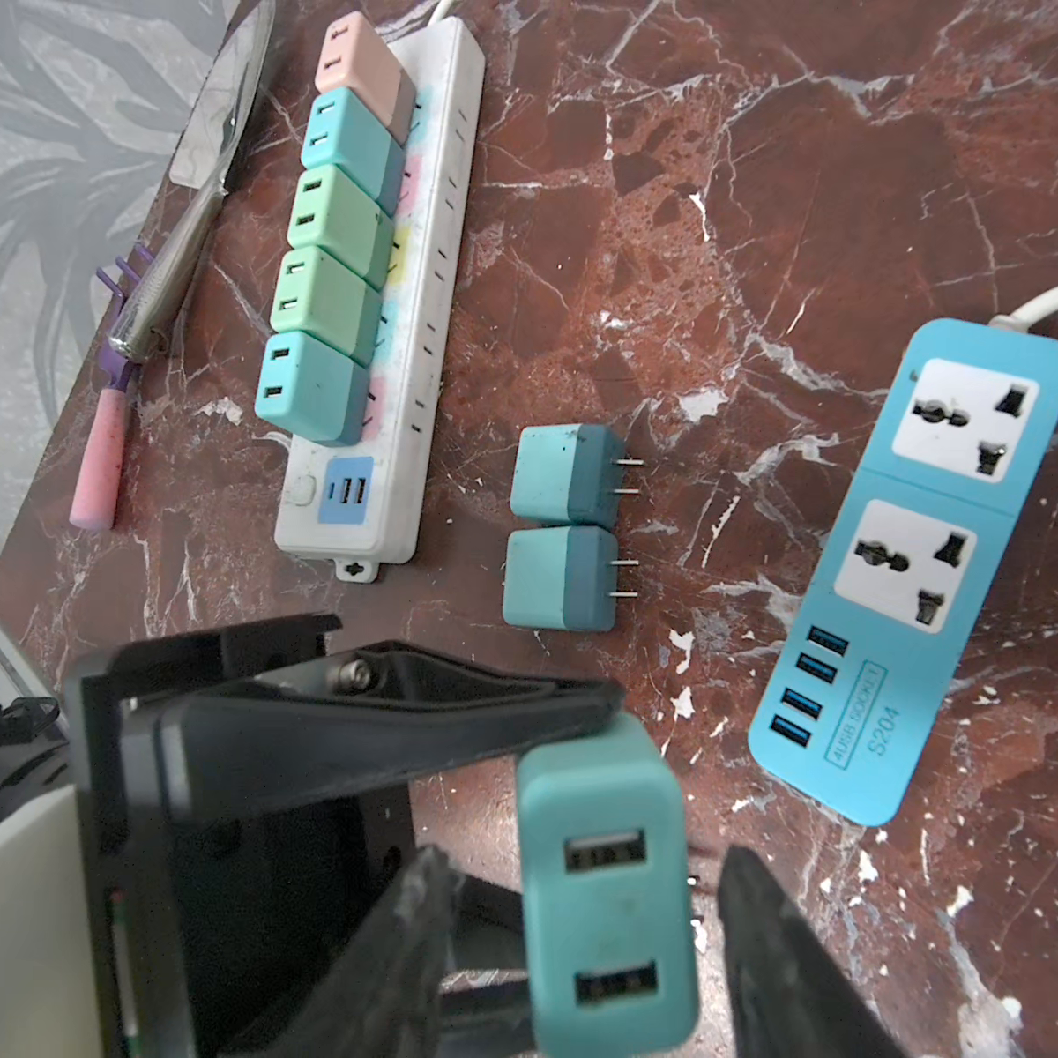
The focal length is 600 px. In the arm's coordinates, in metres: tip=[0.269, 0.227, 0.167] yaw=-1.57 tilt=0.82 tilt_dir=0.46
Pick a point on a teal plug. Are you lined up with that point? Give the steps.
Teal plug: pixel (607, 880)
Going straight down, the gripper lands at: (580, 873)
Offset right in the image ≈ 0.006 m
Offset up in the image ≈ 0.000 m
Image right, in the arm's axes = (cos(yaw), sin(yaw)) = (cos(-1.57), sin(-1.57)) = (0.001, -1.000)
Image up, in the arm's axes = (-sin(yaw), cos(yaw)) = (1.000, 0.001)
Move = offset right × image right + offset up × image up = 0.006 × (0.001, -1.000) + 0.000 × (1.000, 0.001) = (0.000, -0.006) m
Target = tip + move = (0.269, 0.227) + (0.000, -0.006) = (0.269, 0.221) m
Length of the move = √(0.000² + (-0.006)²) = 0.006 m
Lined up (within 0.02 m)? 0.006 < 0.02, so yes
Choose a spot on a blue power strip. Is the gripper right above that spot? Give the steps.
Blue power strip: pixel (914, 569)
Going straight down, the gripper lands at: (580, 873)
Offset right in the image ≈ 0.061 m
Offset up in the image ≈ 0.065 m
Image right, in the arm's axes = (cos(yaw), sin(yaw)) = (cos(-1.57), sin(-1.57)) = (0.001, -1.000)
Image up, in the arm's axes = (-sin(yaw), cos(yaw)) = (1.000, 0.001)
Move = offset right × image right + offset up × image up = 0.061 × (0.001, -1.000) + 0.065 × (1.000, 0.001) = (0.065, -0.061) m
Target = tip + move = (0.269, 0.227) + (0.065, -0.061) = (0.334, 0.166) m
Length of the move = √(0.065² + (-0.061)²) = 0.089 m
Lined up (within 0.02 m)? 0.089 ≥ 0.02, so no
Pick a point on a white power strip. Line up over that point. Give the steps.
White power strip: pixel (435, 276)
Going straight down, the gripper lands at: (580, 873)
Offset right in the image ≈ -0.154 m
Offset up in the image ≈ 0.237 m
Image right, in the arm's axes = (cos(yaw), sin(yaw)) = (cos(-1.57), sin(-1.57)) = (0.001, -1.000)
Image up, in the arm's axes = (-sin(yaw), cos(yaw)) = (1.000, 0.001)
Move = offset right × image right + offset up × image up = -0.154 × (0.001, -1.000) + 0.237 × (1.000, 0.001) = (0.237, 0.154) m
Target = tip + move = (0.269, 0.227) + (0.237, 0.154) = (0.506, 0.381) m
Length of the move = √(0.237² + 0.154²) = 0.283 m
Lined up before moving (within 0.02 m)? 0.283 ≥ 0.02, so no
